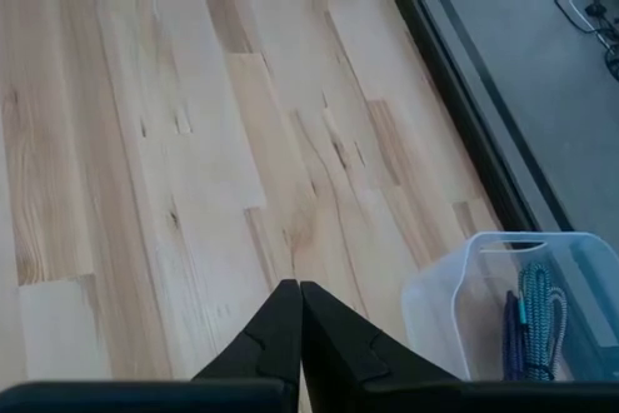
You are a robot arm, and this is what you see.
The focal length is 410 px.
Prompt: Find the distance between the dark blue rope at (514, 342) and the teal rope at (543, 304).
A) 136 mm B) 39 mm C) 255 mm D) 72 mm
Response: B)

